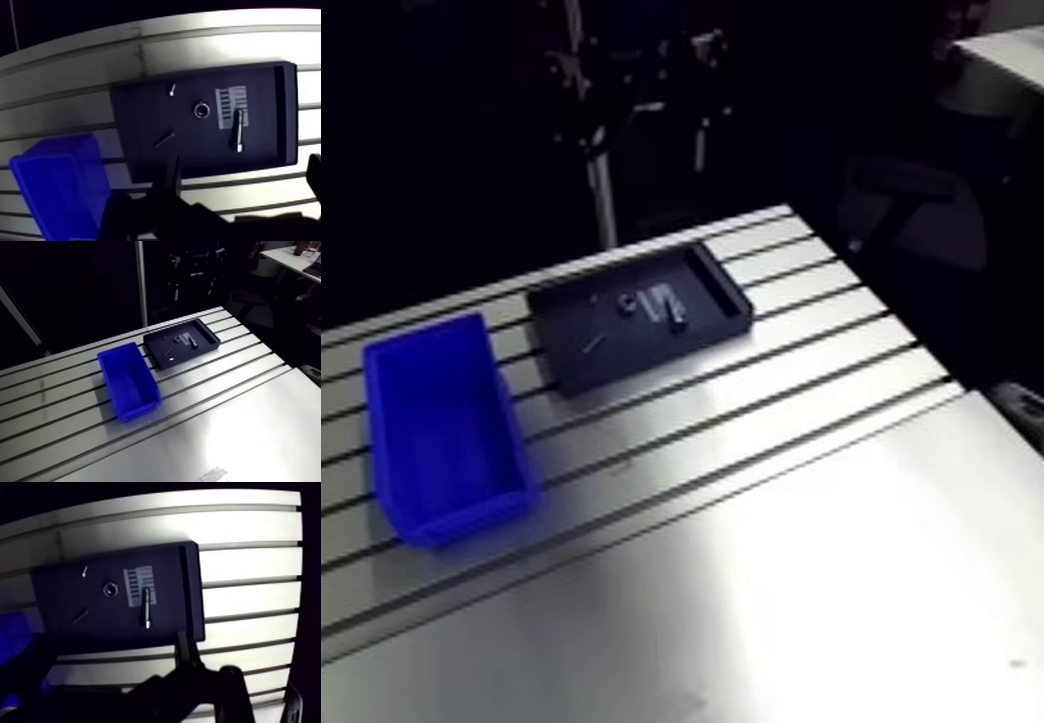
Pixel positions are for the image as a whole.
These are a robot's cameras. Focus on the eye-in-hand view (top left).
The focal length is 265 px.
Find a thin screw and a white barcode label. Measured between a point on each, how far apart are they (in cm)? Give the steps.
Thin screw: at (165, 138), depth ≈ 32.1 cm
White barcode label: at (230, 104), depth ≈ 30.9 cm
Gap in the image plane ≈ 8.8 cm
Depth gap = 32.1 - 30.9 = 1.2 cm
Total distance = √(gap in the image plane² + depth gap²) = √(8.8² + 1.2²) = 8.9 cm
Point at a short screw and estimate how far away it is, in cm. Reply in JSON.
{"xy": [173, 88], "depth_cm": 29.8}
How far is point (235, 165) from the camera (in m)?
0.335
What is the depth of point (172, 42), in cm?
29.0
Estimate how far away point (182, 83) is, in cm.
30.1
